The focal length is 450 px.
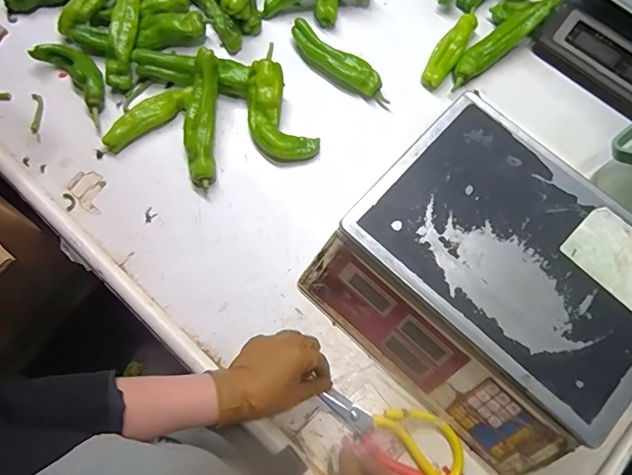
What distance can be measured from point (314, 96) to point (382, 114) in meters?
0.101

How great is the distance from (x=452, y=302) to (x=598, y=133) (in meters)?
0.365

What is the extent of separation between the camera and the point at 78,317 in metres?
0.990

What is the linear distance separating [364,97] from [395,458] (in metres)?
0.473

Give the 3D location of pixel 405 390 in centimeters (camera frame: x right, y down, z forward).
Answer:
(10.6, 18.1, 53.5)

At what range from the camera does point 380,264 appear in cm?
48.9

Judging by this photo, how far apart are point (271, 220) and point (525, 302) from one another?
322 millimetres

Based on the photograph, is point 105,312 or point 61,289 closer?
point 61,289

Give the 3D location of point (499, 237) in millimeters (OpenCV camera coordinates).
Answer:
(198, 0, 486)

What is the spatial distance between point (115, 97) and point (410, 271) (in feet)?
1.556

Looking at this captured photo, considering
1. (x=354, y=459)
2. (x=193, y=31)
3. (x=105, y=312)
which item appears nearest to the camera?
(x=354, y=459)

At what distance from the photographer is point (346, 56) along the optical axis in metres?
0.631

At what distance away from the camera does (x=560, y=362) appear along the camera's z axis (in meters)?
0.451

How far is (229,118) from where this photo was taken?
0.638 meters

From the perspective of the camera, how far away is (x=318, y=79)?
65.5 centimetres

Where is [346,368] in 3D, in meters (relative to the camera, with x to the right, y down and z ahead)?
(0.036, 0.156, 0.540)

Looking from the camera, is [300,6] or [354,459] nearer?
[354,459]

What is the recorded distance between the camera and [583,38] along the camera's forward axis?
2.014ft

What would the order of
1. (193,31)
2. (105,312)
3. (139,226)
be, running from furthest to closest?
(105,312)
(193,31)
(139,226)

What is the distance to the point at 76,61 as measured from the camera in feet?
2.028

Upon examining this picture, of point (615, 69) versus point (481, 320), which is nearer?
point (481, 320)

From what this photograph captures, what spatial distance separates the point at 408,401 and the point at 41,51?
68.1 cm

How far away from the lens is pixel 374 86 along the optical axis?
0.631 m
